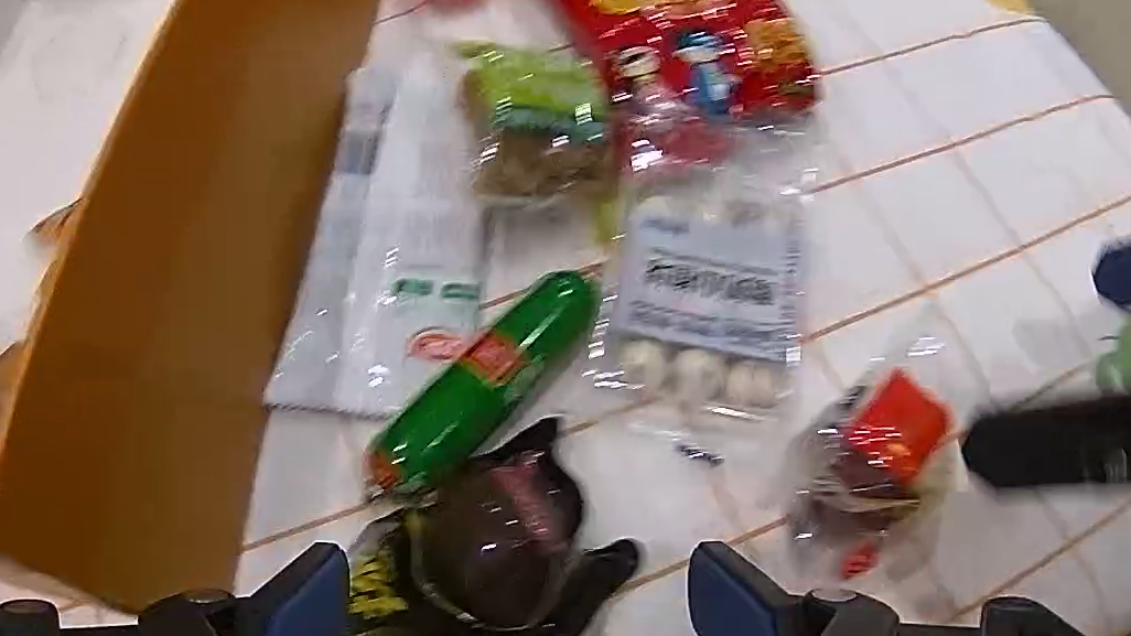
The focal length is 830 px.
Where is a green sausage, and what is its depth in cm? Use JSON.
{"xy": [487, 378], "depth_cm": 22.5}
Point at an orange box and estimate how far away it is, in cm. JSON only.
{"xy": [184, 334], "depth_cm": 19.1}
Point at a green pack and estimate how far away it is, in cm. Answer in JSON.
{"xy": [540, 118], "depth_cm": 24.0}
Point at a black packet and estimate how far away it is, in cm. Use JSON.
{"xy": [504, 543], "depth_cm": 19.6}
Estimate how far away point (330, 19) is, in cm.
26.8
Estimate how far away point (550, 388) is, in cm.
24.2
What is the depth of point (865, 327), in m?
0.250
